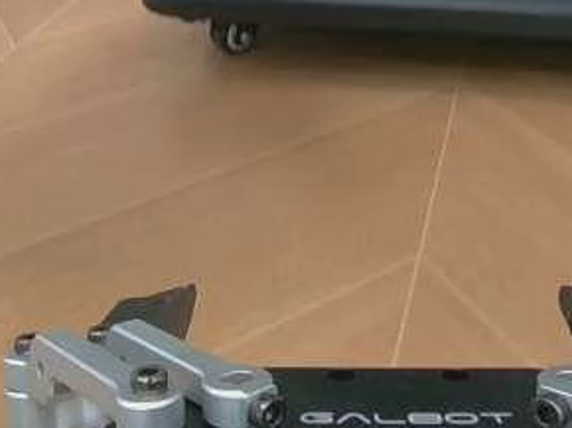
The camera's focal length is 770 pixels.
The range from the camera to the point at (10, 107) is 61.8 cm.
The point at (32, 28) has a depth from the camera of 72.7 cm.
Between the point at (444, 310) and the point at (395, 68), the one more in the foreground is the point at (444, 310).
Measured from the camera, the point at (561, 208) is 47.2 cm away.
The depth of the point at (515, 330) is 40.5 cm.
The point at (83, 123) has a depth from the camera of 59.1 cm.
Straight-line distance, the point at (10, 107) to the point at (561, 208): 42.1 cm.
